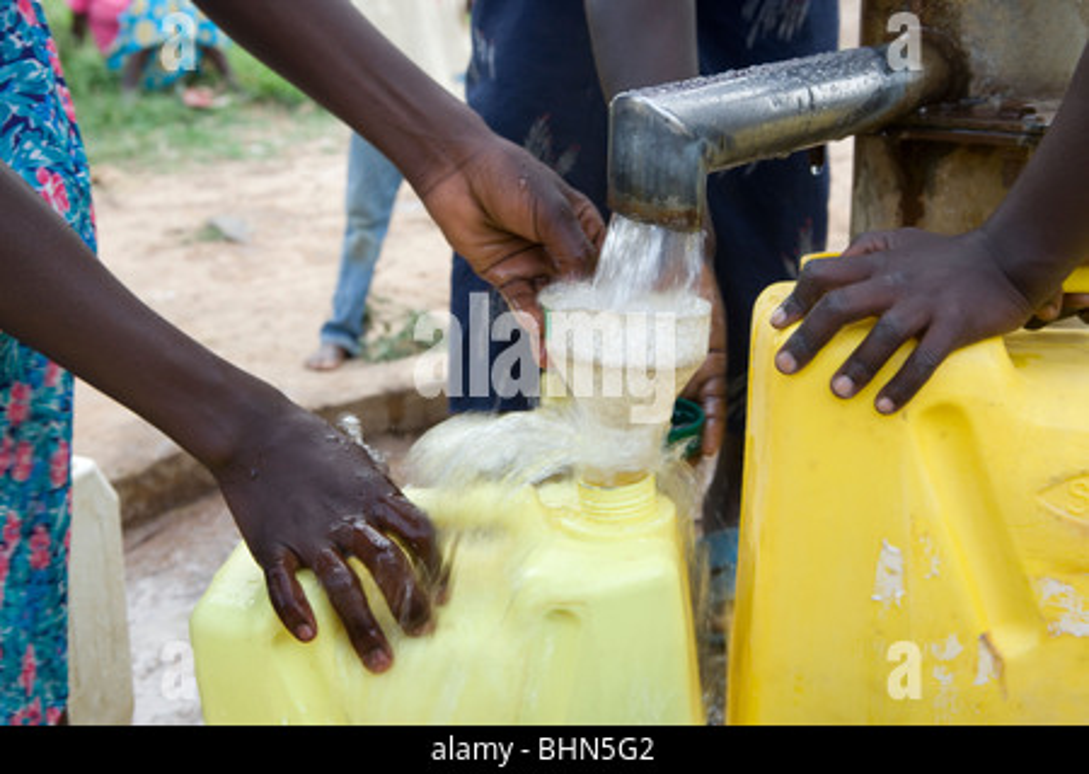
[request] The metal pump spout width?
A. 5.6 cm
B. 3.5 cm
[reply] A
[request] Checking: how far is the yellow jerry can at (497, 627) from my camera right now?
A. 40.6 cm
B. 25.1 cm
C. 65.8 cm
D. 106.7 cm
[reply] D
